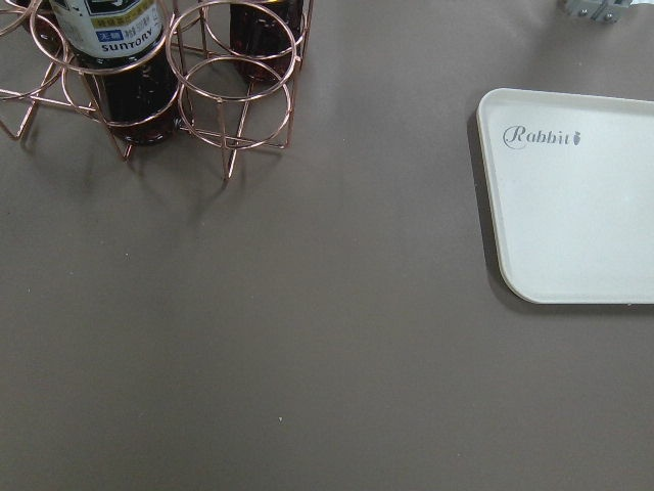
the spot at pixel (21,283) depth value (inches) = 14
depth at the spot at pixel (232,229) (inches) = 16
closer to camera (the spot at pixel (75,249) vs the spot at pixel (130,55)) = spot at pixel (130,55)
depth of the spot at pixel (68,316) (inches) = 14
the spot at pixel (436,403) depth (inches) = 15
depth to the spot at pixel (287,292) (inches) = 15
